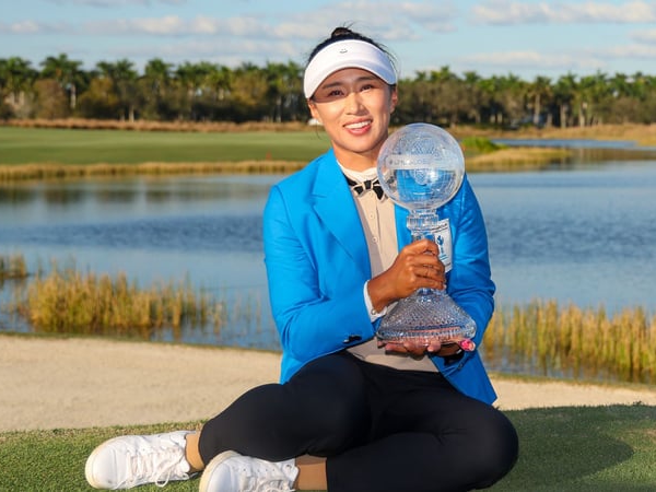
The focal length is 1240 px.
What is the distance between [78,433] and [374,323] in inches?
103

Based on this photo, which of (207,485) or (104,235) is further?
(104,235)

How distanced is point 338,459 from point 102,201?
4423 centimetres

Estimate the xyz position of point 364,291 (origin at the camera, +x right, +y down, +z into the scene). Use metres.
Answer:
(0.14, 0.17, 4.66)

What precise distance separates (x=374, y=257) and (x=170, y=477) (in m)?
1.23

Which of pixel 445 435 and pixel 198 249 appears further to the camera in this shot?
pixel 198 249

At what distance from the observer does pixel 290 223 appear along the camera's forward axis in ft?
16.2

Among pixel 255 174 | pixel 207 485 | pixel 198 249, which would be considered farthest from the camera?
pixel 255 174

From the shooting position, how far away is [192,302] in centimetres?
1812

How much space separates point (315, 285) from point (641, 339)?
999cm

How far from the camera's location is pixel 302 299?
15.8 feet

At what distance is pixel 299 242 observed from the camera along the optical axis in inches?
193

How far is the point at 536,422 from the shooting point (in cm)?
658

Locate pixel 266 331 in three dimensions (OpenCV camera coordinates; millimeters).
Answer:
(-835, 1161, 16802)

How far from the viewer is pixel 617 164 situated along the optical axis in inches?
3059

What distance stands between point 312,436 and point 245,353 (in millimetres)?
9222

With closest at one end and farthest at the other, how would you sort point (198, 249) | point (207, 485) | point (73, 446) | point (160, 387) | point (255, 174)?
point (207, 485)
point (73, 446)
point (160, 387)
point (198, 249)
point (255, 174)

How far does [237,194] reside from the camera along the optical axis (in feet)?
172

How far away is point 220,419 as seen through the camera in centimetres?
486

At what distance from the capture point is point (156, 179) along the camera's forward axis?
209 feet

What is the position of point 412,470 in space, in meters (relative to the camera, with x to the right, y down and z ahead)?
(0.32, 0.86, 4.76)

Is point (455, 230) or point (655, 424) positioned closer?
point (455, 230)

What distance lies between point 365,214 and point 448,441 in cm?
98
